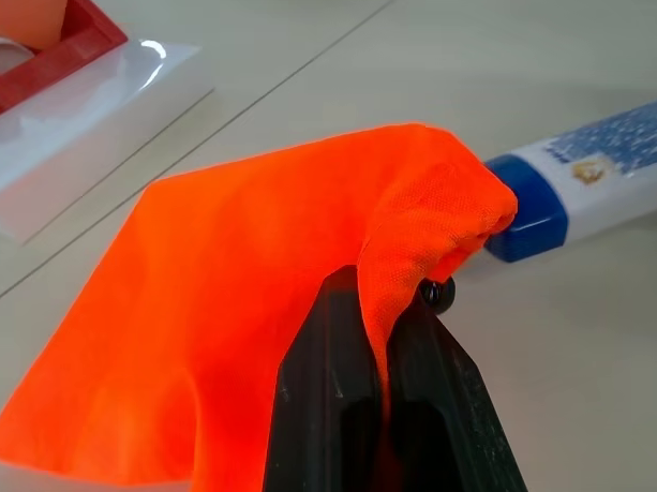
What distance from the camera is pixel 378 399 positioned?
0.061 m

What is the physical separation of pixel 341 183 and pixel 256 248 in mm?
28

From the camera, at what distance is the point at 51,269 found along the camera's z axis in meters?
0.221

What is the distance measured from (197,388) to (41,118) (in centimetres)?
25.1

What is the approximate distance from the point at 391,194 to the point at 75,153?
0.810ft

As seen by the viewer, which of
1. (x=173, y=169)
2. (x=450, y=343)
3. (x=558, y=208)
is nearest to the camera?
(x=450, y=343)

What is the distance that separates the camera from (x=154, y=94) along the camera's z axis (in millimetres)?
296

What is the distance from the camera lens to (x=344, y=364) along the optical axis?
6.2 cm

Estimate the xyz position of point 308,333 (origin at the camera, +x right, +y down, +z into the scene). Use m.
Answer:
(-0.003, 0.014, 0.067)

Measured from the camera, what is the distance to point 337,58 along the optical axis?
13.82 inches

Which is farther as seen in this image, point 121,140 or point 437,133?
point 121,140

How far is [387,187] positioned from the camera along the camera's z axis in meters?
0.095

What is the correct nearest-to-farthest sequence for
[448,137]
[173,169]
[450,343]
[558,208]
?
[450,343] < [448,137] < [558,208] < [173,169]

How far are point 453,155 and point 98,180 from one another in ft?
0.835

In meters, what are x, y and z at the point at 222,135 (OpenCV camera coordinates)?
(-0.073, -0.077, 0.292)

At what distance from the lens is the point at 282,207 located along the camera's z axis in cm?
11.3

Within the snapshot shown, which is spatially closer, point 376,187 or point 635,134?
point 376,187

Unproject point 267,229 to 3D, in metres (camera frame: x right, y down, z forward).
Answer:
(-0.016, -0.004, 0.112)

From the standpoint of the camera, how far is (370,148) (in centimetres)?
10.5

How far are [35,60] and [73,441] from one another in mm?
286

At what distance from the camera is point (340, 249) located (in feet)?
0.330

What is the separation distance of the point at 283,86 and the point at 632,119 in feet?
0.781
